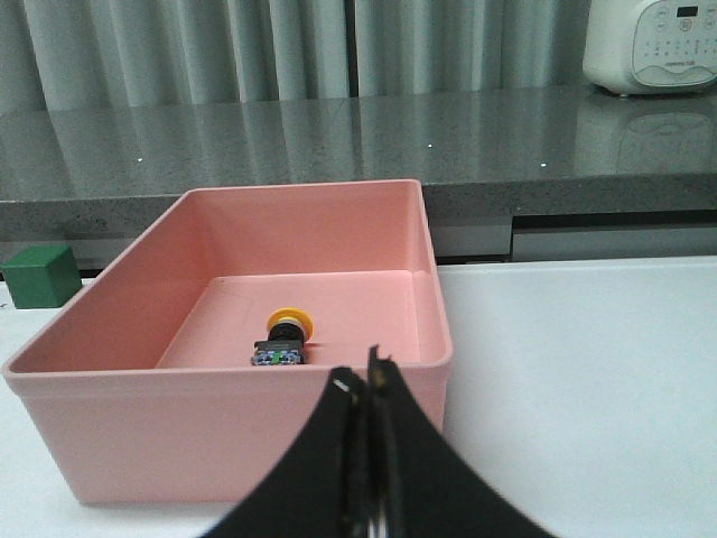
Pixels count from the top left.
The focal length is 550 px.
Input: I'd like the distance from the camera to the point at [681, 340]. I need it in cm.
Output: About 45 centimeters
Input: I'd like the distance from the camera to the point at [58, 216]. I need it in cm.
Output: About 60 centimeters
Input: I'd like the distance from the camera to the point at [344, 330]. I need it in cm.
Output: About 49 centimeters
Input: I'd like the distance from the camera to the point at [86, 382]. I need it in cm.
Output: About 29 centimeters
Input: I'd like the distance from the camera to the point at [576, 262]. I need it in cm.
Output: About 59 centimeters
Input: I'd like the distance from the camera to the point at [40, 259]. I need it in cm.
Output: About 56 centimeters
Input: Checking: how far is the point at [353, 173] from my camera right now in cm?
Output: About 62 centimeters
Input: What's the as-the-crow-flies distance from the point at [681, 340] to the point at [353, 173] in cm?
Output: About 35 centimeters
